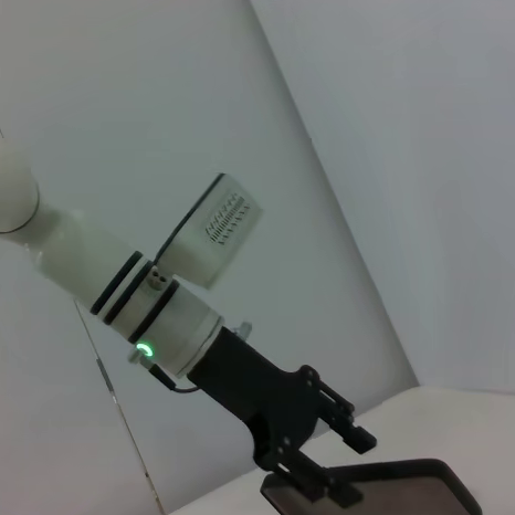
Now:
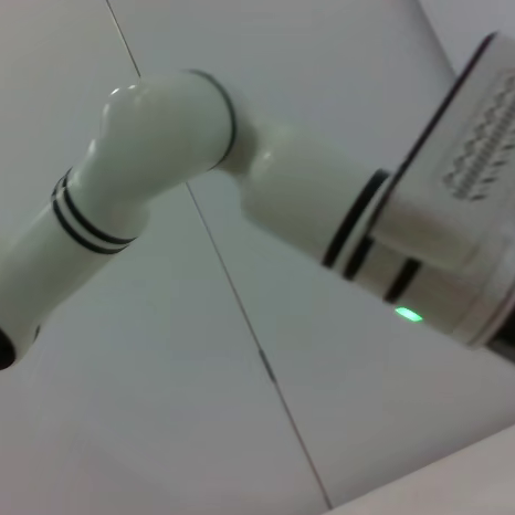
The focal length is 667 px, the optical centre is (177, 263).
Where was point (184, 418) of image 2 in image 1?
[17, 433]
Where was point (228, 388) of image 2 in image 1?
[64, 400]
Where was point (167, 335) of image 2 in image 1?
[1, 347]
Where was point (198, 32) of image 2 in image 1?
[36, 32]
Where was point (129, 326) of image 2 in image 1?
out of view
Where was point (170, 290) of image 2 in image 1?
[5, 300]
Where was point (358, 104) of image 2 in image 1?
[197, 116]
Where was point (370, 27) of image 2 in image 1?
[209, 40]
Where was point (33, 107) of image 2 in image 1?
out of view
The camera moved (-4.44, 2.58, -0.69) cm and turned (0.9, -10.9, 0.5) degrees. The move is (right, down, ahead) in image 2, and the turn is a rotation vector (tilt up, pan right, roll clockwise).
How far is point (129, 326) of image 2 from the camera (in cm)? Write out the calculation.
In image 1: out of view, so can't triangulate
Depth: about 88.3 cm
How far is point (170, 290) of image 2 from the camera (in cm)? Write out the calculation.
In image 1: (5, 300)
Lens distortion: small
Corrected for the turn = (5, 300) rotated by (-0.9, 10.9, -0.5) degrees = (136, 310)
Disparity in x = 136 - 170 = -34 px
Pixels from centre = 136 - 177 = -41 px
Depth = (focal length * move right - pixels from centre * move ahead) / disparity = (667 * (-4.44) - (-41) * (-0.69)) / (-34) = (-2961.48 - 28.29) / (-34) = -2989.77 / (-34) = 87.9 cm
